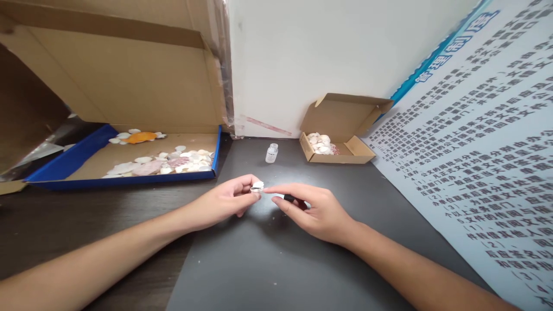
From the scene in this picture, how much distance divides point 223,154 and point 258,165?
0.325ft

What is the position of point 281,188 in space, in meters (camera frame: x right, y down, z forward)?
(0.013, 0.061, 0.183)

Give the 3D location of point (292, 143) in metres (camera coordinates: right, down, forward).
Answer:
(0.064, -0.044, 0.426)

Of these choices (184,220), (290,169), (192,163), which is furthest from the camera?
(290,169)

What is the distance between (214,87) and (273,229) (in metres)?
0.391

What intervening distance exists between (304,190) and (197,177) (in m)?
0.219

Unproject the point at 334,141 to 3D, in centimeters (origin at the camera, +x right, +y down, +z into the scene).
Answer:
(21.2, -5.6, 46.4)

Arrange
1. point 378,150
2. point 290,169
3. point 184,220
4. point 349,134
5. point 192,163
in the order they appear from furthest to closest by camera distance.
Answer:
point 349,134, point 378,150, point 290,169, point 192,163, point 184,220

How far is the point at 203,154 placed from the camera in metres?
0.315

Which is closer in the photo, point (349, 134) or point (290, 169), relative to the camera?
point (290, 169)

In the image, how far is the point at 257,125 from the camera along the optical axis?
37.9 centimetres

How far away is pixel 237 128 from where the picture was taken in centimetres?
37.0

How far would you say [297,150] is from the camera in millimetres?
400

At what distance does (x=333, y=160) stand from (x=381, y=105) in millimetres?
216

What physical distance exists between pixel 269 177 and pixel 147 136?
339mm

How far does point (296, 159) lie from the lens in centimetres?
36.5

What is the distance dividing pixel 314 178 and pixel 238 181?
7.40 inches

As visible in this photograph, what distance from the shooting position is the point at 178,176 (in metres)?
0.273

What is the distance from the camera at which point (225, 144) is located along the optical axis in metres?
0.376

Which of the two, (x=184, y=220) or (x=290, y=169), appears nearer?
(x=184, y=220)

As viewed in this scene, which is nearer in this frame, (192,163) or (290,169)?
(192,163)

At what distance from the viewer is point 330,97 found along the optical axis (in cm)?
29.5

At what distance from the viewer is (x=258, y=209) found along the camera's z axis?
0.779 ft
